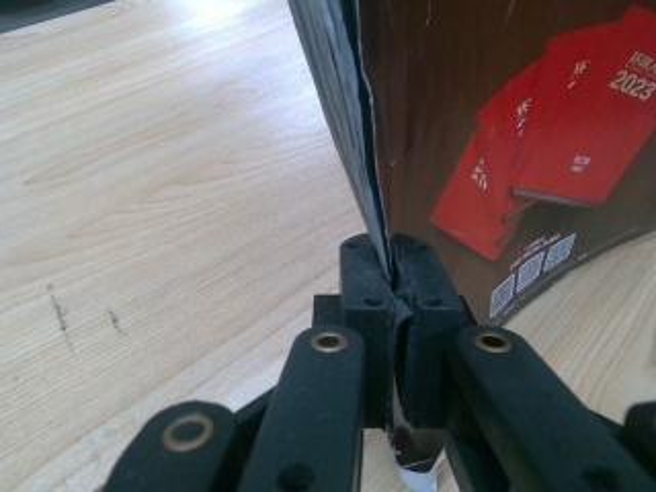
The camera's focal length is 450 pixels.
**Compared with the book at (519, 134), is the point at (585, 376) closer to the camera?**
no

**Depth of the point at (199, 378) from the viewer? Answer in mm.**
198 mm from the camera.

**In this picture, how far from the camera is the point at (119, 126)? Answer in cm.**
That's 29.4 cm.

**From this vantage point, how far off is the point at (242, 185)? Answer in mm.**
Looks like 265 mm.

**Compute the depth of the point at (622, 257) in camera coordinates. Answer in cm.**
23.6 cm, roughly.

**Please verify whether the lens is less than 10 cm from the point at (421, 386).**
yes

